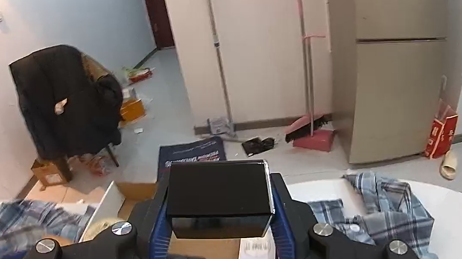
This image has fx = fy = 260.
will need to grip the black box at (214, 199), how wide is it
In centimetres, please. Format: JSON
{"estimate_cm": 4.1}
Where along the depth axis is the cardboard box at (54, 172), counting from the camera? In centimetres, please. Format: JSON
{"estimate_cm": 152.8}
